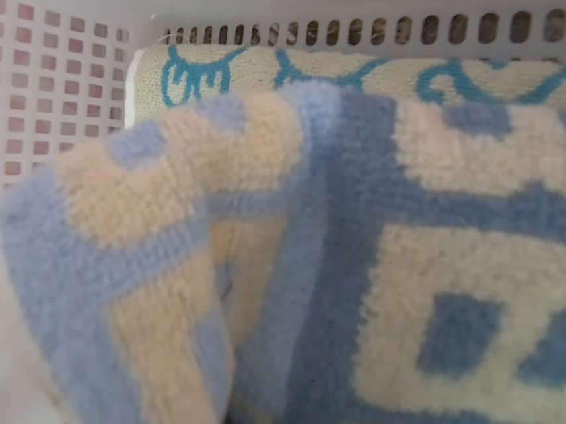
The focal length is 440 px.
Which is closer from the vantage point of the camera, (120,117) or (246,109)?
(246,109)

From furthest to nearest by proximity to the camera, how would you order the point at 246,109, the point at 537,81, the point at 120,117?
the point at 120,117, the point at 537,81, the point at 246,109

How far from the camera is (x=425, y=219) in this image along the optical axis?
3.02 inches

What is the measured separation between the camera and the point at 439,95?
167 mm

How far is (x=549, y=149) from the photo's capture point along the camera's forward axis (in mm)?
75

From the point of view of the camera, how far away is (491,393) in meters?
0.085

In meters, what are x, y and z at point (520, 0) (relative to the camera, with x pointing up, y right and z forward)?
(0.072, 0.082, 0.176)

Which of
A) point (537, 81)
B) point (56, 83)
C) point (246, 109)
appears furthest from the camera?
point (56, 83)

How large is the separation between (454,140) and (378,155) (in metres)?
0.011

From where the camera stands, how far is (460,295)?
8.0cm

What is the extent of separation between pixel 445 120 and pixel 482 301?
2.7 centimetres

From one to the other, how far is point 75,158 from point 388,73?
13.8 cm

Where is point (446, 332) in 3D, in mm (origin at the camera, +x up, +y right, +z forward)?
(-18, 25, 83)

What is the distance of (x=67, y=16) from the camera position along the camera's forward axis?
20.1 cm

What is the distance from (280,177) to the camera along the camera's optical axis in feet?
0.246

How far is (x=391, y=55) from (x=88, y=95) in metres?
0.150

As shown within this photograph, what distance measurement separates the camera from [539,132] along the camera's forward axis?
77 mm

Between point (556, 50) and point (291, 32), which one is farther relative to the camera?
point (291, 32)

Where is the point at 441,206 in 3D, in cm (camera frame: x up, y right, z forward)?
(0.1, 2.3, 7.6)

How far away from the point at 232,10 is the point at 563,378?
0.192 m

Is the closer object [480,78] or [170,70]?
[480,78]

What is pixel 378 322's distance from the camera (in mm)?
84
